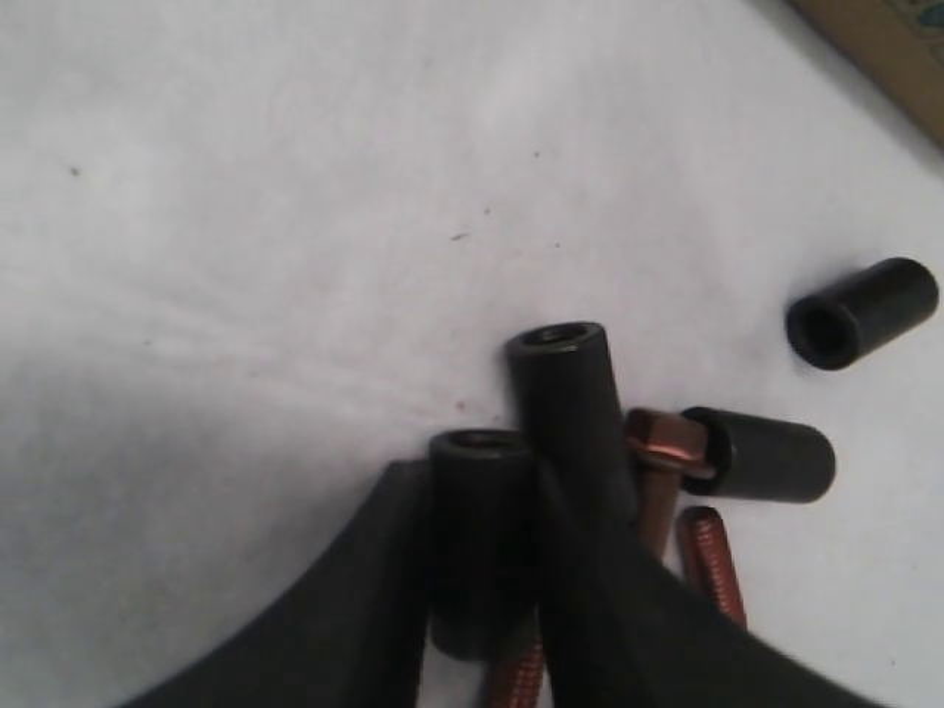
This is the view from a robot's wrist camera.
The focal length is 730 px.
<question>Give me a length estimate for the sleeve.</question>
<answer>The estimate for the length of the sleeve is 3.4 centimetres.</answer>
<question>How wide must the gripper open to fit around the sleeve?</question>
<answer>Edge to edge, the sleeve spans 1.4 centimetres.</answer>
